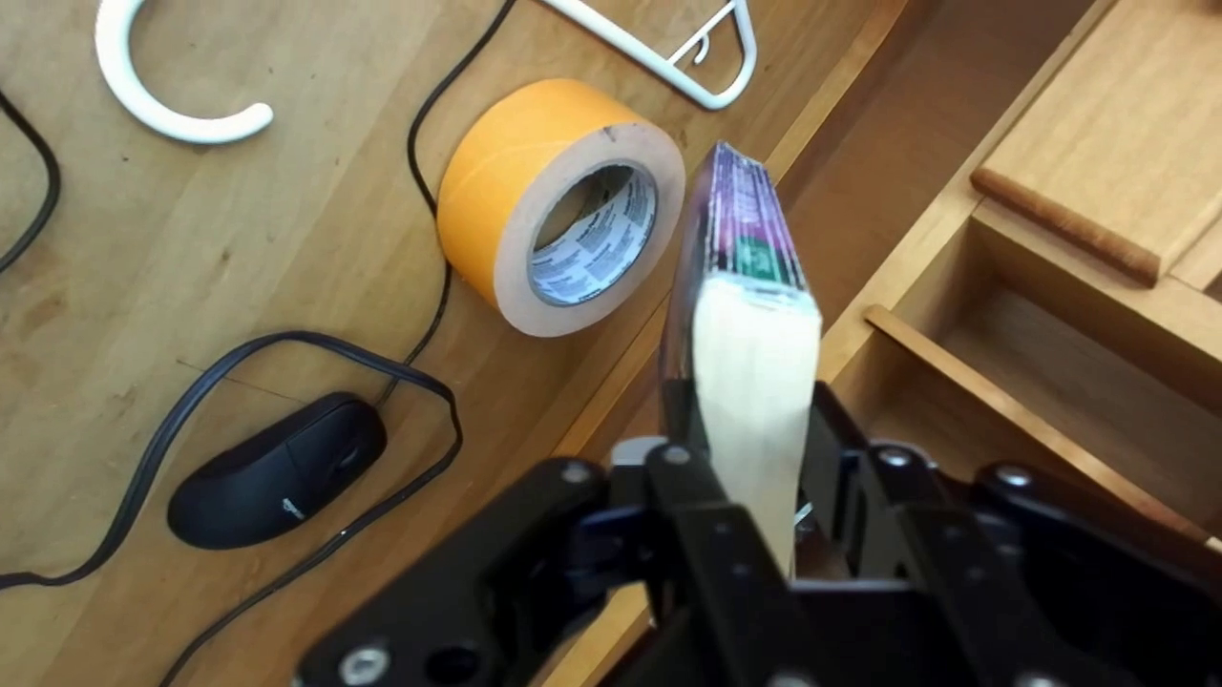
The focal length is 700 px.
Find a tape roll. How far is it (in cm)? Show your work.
Pixel: (507, 190)
Edge pixels: (490, 303), (623, 105)
Span in pixels = sqrt((623 - 490)^2 + (303 - 105)^2) = 239 px
Real span ≈ 10.8 cm
Depth = focal length * real span / span in pixels = 700 * 10.8 / 239 = 31.6 cm
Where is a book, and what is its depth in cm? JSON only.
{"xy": [757, 343], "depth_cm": 15.7}
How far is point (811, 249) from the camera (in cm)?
50.6
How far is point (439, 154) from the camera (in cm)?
31.1
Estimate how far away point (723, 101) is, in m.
0.406
